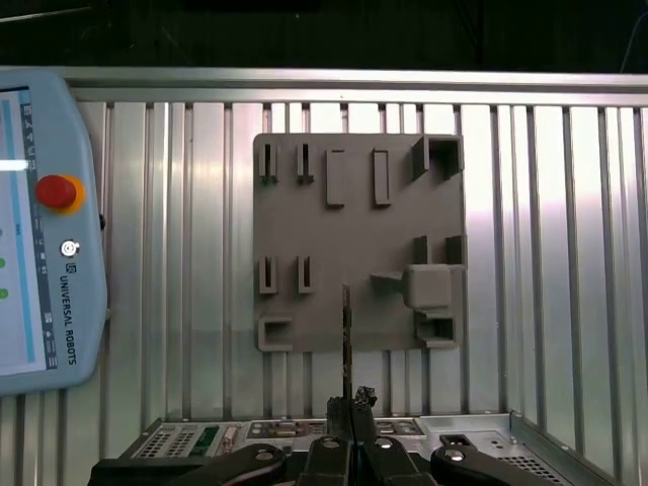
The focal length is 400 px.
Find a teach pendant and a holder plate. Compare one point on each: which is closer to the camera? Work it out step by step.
Teach pendant: pixel (41, 232), depth ≈ 35.8 cm
Holder plate: pixel (354, 232), depth ≈ 39.8 cm
Compare the depths: 35.8 < 39.8
Answer: teach pendant
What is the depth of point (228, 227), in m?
0.399
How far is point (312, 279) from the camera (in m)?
0.372
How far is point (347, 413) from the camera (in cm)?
14.7
